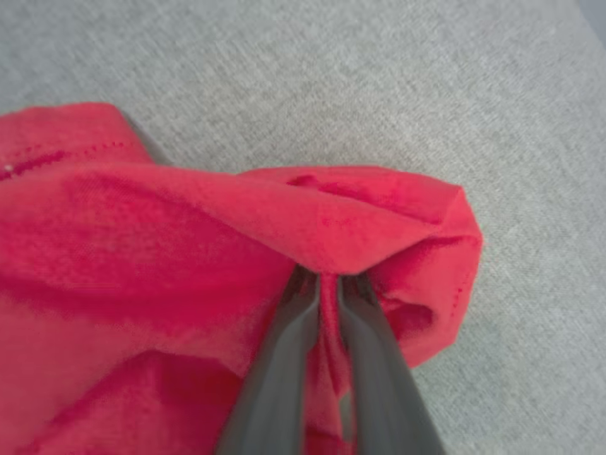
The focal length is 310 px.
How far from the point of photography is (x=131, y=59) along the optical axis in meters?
0.10

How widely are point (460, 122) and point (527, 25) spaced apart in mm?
55

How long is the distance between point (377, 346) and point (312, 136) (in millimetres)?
71

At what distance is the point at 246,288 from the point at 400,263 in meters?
0.05

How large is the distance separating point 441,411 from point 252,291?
8.5 cm

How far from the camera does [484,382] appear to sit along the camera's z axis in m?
0.12

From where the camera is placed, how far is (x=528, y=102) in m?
0.12

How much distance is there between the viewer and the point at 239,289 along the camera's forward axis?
0.10 metres

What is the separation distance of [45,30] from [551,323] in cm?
21.0

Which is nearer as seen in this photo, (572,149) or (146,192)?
(146,192)

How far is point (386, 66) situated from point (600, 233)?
11.3 cm

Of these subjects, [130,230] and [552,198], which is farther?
[552,198]

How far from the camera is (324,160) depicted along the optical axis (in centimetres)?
10.6

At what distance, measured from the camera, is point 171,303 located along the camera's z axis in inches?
3.99

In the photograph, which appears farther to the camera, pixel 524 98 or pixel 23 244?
pixel 524 98

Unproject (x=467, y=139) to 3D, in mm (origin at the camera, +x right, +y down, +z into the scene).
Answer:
(61, -32, 112)

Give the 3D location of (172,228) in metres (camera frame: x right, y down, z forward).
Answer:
(-0.040, 0.000, 0.096)

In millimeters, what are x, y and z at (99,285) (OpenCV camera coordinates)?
(-64, 18, 98)

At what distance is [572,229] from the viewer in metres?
0.12

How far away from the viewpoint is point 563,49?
4.79 inches

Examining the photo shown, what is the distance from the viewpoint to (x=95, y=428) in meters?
0.10
